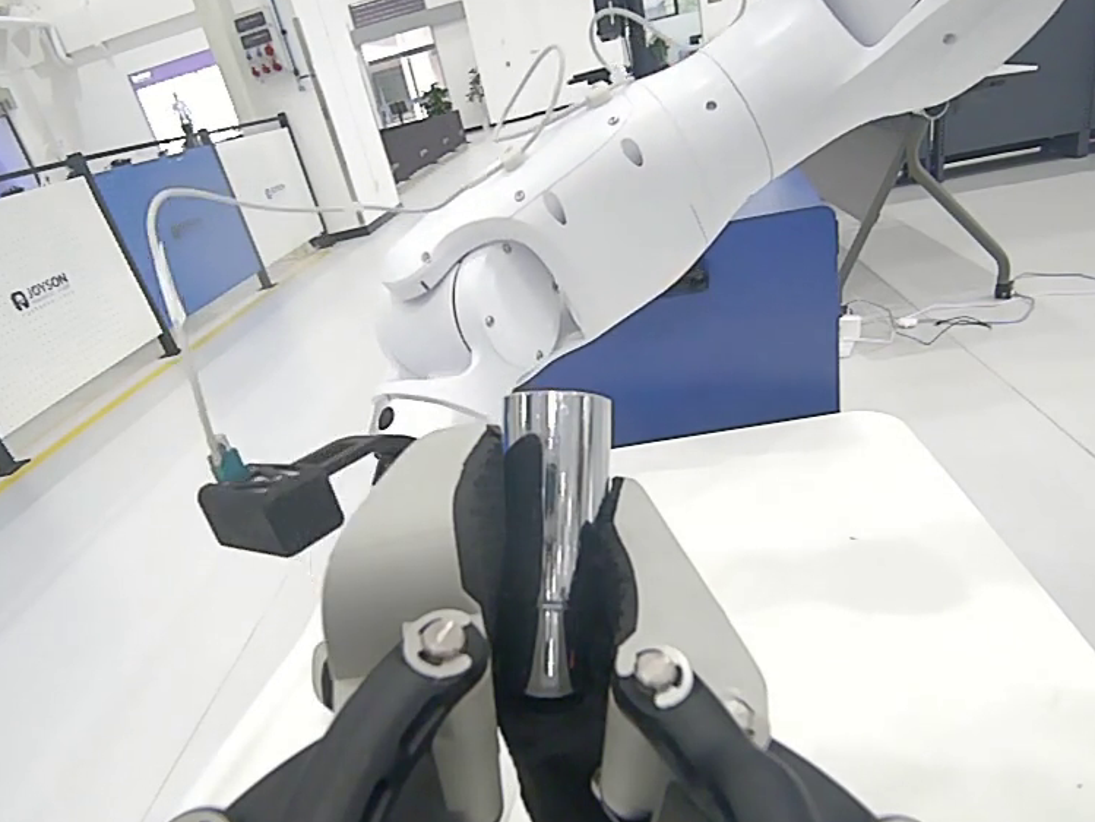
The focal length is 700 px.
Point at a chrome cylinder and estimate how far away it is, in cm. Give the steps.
Position in the image: (569, 424)
Edges: (557, 391), (557, 696)
Apparent span = 696 - 391 = 305 px
Physical span ≈ 5.0 cm
Distance from the camera = focal length * physical span / apparent span = 700 * 5.0 / 305 = 11.5 cm
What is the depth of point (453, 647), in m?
0.09
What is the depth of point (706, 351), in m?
0.79
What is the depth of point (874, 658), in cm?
47.2
